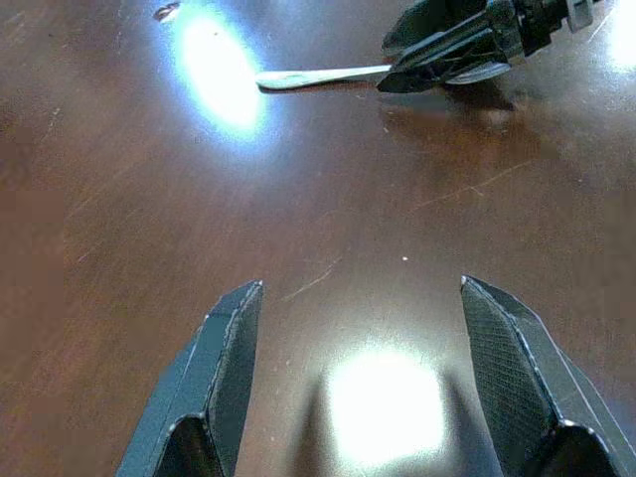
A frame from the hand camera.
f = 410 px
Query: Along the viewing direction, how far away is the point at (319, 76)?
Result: 10.8 inches.
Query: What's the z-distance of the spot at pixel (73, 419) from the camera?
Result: 7.3 inches.
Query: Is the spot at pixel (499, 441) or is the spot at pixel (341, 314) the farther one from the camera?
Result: The spot at pixel (341, 314).
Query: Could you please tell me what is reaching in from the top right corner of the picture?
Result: A black robotic gripper
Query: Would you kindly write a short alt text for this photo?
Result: Two robot grippers over a shiny brown tabletop
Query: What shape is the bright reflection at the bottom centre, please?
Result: Roughly a rounded square
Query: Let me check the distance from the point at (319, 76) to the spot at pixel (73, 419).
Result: 9.6 inches.
